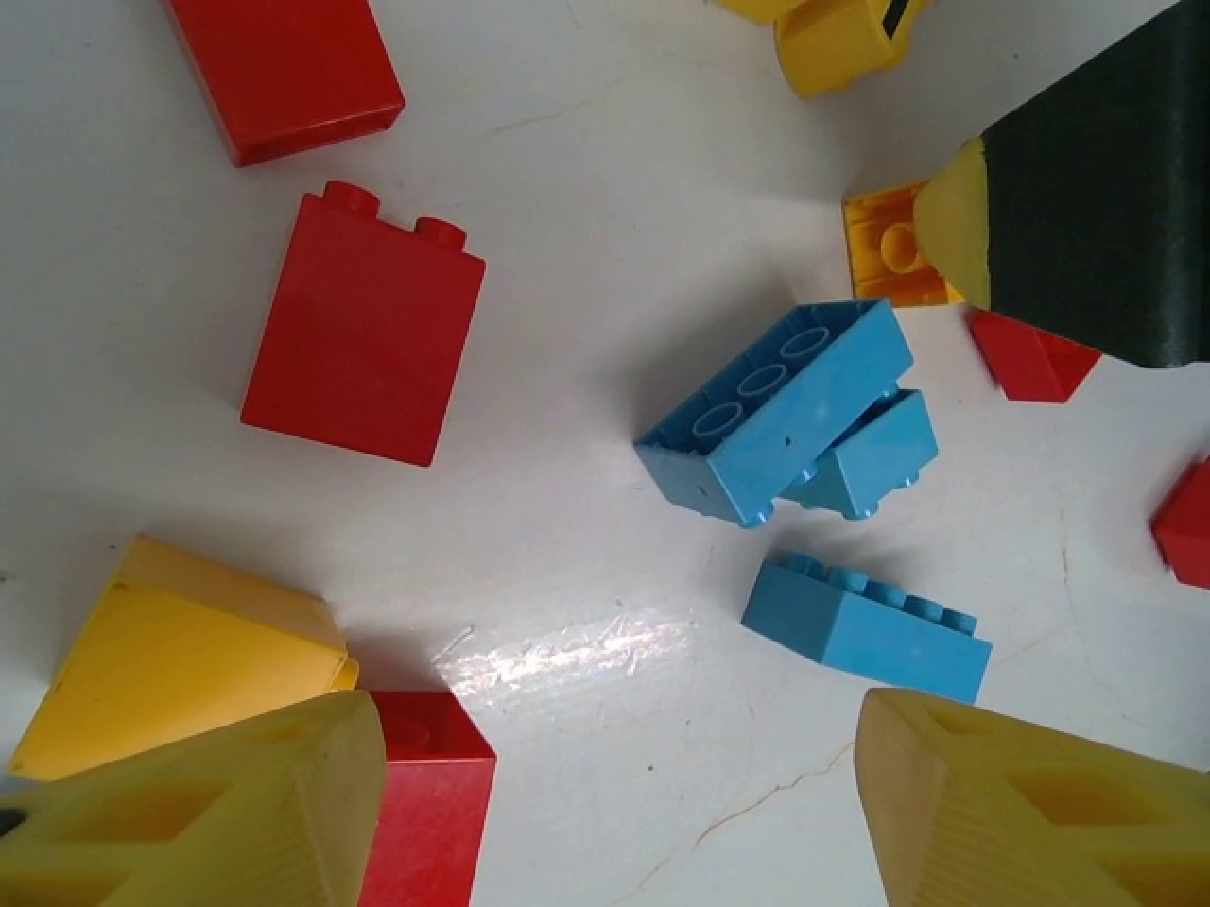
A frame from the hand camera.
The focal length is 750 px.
If a visual-servo error is the yellow brick located at x=191, y=647's pixel position minus the light blue brick located at x=880, y=458's, does the x part of that error point right or left?
Left.
If this photo were mirrored horizontally, which would appear on the left, the light blue brick located at x=880, y=458 or the yellow brick located at x=191, y=647?
The light blue brick.
Making a collage where they overlap and the real depth order is kept, which of the light blue brick located at x=880, y=458 or the yellow brick located at x=191, y=647 goes in front?
The yellow brick.
